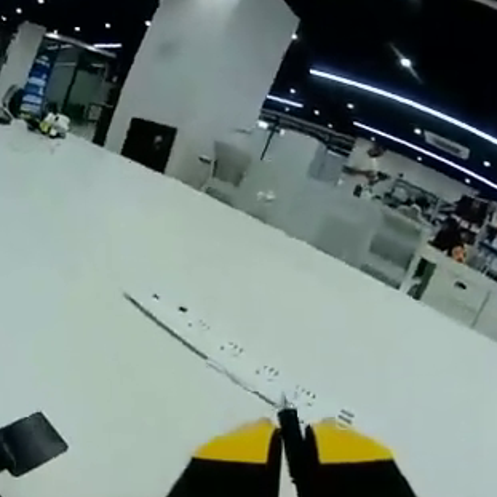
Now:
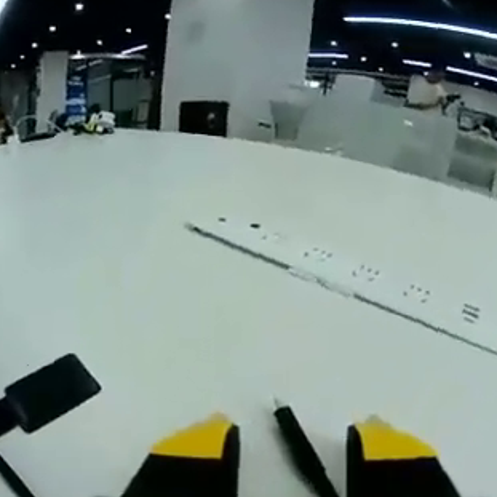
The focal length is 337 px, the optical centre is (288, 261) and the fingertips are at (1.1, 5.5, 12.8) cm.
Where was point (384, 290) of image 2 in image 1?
[279, 390]
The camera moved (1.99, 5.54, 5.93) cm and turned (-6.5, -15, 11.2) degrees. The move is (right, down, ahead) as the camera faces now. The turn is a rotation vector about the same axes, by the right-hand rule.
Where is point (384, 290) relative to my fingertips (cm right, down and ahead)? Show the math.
In image 1: (279, 390)
Lens distortion: too large to triangulate
Estimated depth: about 24.1 cm
Right of the camera: about 7.1 cm
Down from the camera: about 2.1 cm
From the fingertips = (right, down, depth) - fingertips = (7.1, 2.1, 24.1) - (1.1, 5.5, 12.8) = (6.0, -3.4, 11.3) cm
Between the fingers? no
